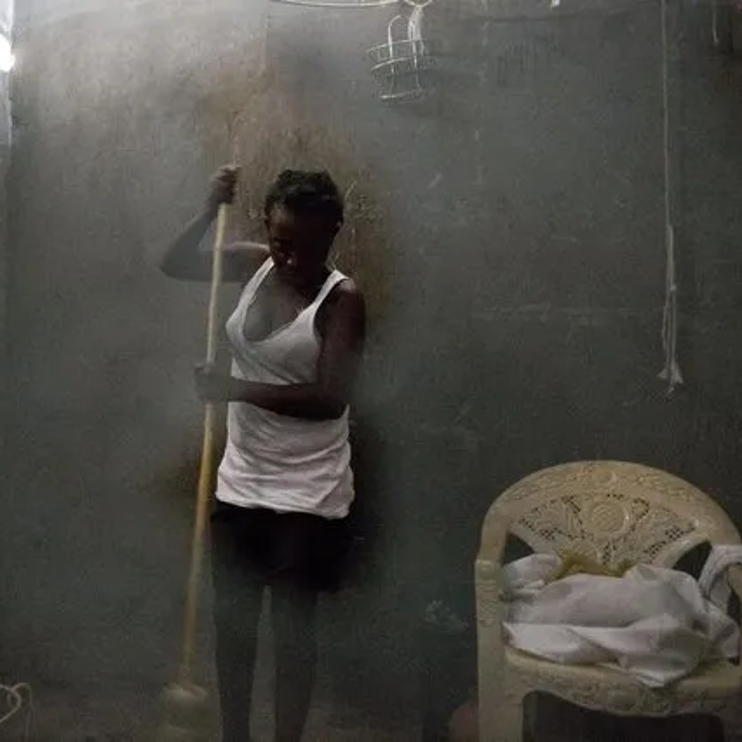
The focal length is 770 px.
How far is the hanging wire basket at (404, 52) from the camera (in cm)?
259.8
